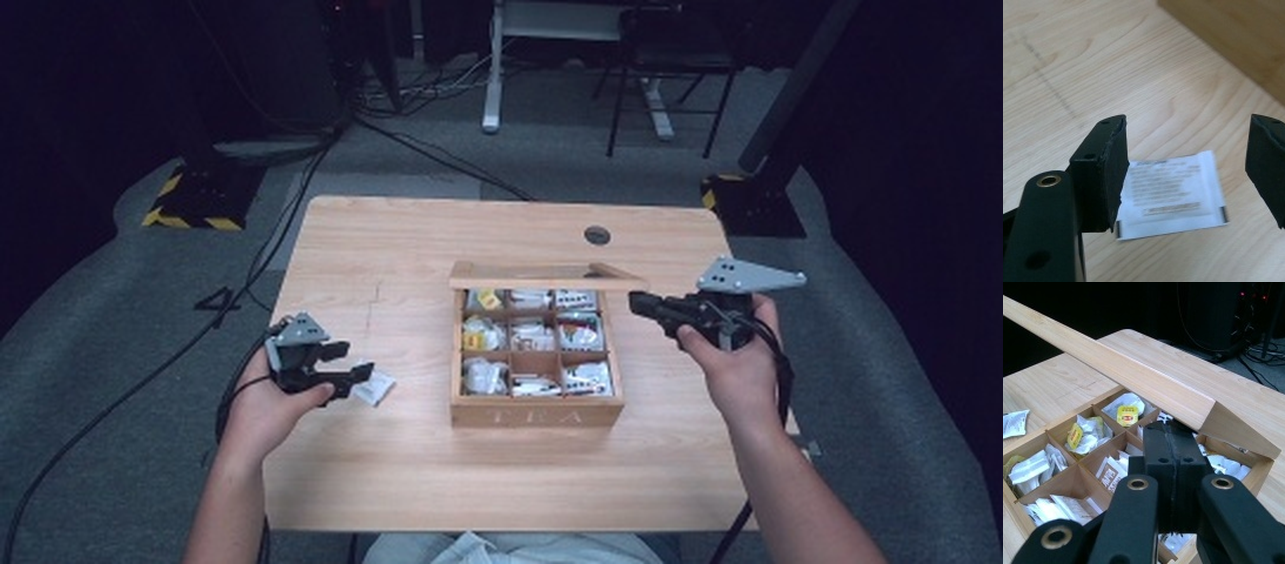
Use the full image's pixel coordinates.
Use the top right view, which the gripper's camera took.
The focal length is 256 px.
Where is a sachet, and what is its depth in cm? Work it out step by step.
Position in the image: (1175, 188)
Edges: (1162, 160), (1173, 232)
Apparent size = √((1173 - 1162)² + (232 - 160)²) = 73 px
Real size ≈ 4.5 cm
Depth = focal length × real size / apparent size = 256 × 4.5 / 73 = 15.8 cm
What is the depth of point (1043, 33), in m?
0.226
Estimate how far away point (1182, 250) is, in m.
0.150
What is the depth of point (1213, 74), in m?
0.222
